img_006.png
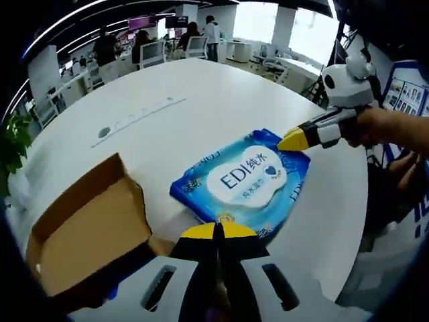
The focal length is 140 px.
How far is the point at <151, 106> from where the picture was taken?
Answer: around 34.6 cm
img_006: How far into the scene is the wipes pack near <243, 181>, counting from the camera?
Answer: around 15.4 cm
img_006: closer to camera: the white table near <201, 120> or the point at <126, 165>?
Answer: the point at <126, 165>
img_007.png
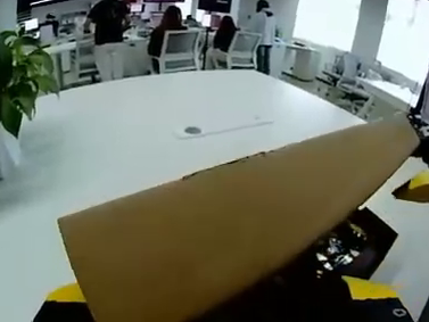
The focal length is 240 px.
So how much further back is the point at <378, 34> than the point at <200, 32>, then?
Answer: around 97.5 cm
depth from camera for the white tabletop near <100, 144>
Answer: around 49.7 cm
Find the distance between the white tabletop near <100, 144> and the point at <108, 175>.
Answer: around 12.2 cm
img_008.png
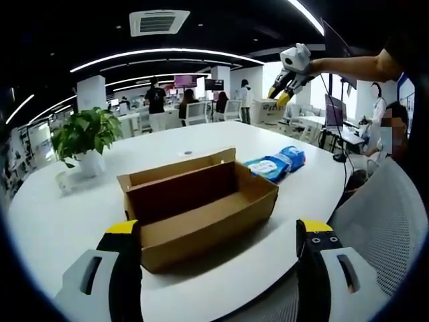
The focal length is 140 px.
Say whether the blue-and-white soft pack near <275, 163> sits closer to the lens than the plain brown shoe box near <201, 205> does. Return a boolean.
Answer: false
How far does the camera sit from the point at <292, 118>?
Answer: around 361.4 cm
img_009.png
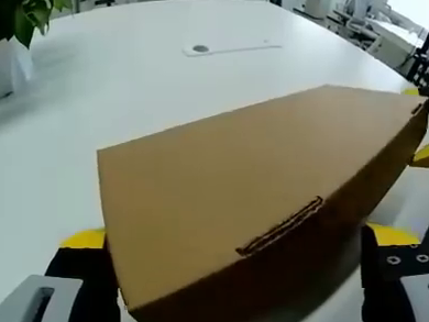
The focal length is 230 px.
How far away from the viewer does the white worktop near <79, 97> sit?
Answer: around 36.2 cm
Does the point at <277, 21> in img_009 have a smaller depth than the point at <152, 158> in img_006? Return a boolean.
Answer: false
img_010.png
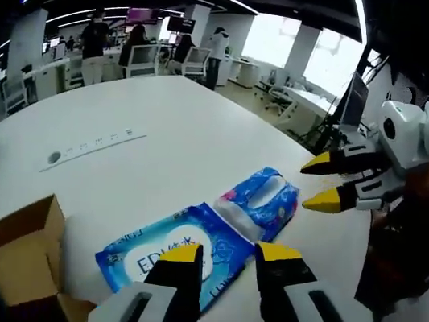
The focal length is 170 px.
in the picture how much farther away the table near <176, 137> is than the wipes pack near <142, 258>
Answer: around 25.5 cm
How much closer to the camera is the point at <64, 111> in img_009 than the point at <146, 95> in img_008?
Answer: 206.6 cm
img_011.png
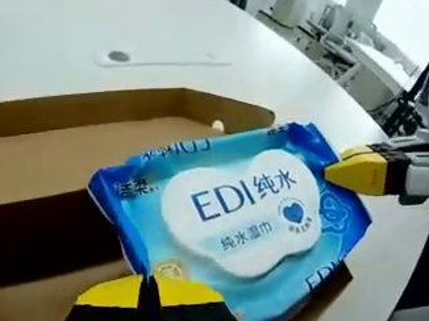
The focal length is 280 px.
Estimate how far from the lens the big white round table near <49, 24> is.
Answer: around 46.7 cm
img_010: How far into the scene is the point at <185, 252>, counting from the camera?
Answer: around 8.7 cm
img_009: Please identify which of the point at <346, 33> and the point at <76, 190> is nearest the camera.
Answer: the point at <76, 190>
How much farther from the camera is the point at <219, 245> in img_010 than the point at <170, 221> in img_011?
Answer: 5.0 cm
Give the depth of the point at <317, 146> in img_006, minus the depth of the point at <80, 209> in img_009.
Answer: 5.0 cm
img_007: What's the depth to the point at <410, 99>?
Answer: around 180.8 cm
